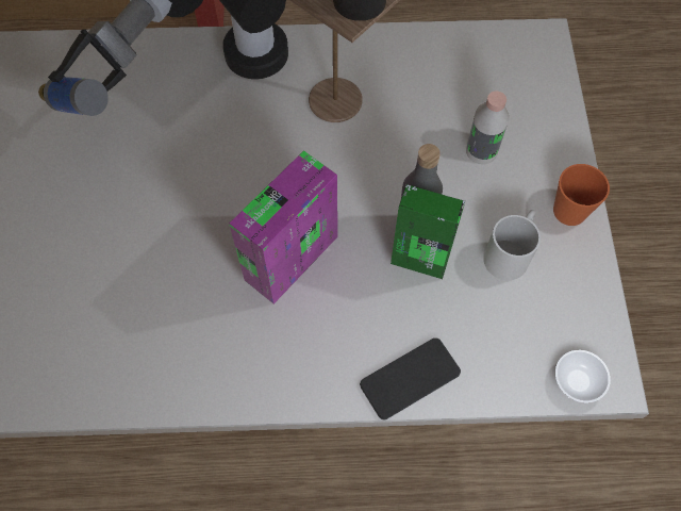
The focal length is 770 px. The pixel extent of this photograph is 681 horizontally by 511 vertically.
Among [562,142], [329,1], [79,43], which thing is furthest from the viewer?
[562,142]

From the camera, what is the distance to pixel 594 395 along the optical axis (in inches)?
44.62

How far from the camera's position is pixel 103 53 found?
1.25m

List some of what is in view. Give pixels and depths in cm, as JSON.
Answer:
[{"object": "bottle", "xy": [487, 129], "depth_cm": 123.4}, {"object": "box", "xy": [426, 230], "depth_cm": 110.6}, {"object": "phone", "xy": [410, 378], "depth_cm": 114.9}, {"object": "cup", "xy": [581, 191], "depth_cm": 127.0}]

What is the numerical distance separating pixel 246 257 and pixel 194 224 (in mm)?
194

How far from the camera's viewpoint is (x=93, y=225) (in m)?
1.27

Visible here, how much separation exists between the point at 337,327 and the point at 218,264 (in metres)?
0.22

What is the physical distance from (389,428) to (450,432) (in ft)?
0.48

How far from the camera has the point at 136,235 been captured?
49.72 inches

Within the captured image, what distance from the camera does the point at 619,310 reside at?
120.6cm

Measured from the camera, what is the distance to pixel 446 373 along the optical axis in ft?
3.78

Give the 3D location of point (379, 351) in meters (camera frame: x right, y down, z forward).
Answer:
(0.059, 0.147, 1.176)

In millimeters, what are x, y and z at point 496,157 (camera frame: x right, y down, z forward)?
(269, -170, 1330)

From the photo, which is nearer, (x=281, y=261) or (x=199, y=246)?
(x=281, y=261)

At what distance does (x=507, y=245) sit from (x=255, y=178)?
1.426ft

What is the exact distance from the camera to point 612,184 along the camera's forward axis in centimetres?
216.3

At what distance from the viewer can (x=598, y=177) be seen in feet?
4.02
